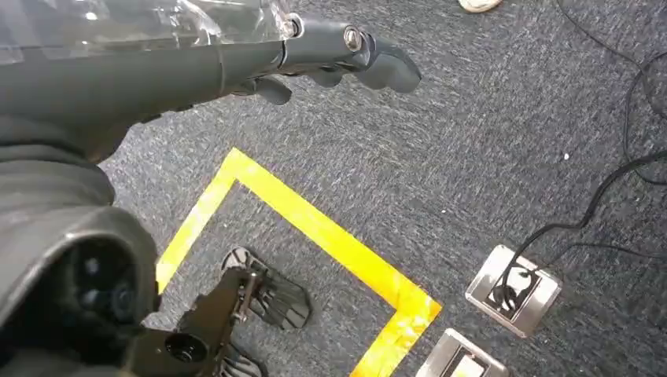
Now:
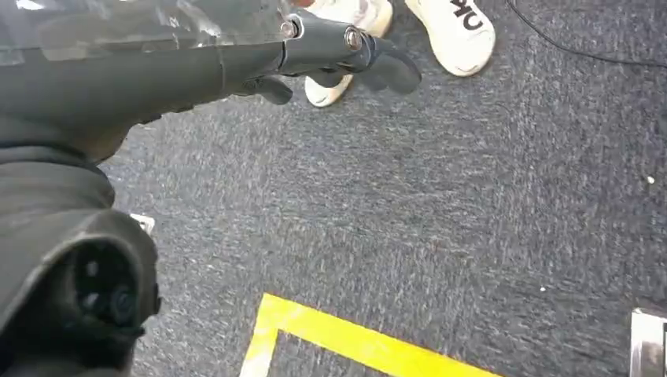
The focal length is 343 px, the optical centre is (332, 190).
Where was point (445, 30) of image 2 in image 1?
out of view
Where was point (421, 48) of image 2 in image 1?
out of view
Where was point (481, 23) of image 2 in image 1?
out of view
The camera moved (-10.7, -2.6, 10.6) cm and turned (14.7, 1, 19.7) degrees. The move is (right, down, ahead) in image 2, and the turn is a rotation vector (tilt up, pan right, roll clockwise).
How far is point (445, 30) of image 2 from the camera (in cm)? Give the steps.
Match in image 1: out of view, so can't triangulate
Estimated depth: about 71.3 cm
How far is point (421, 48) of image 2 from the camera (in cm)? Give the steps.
Match in image 1: out of view, so can't triangulate
Estimated depth: about 79.3 cm
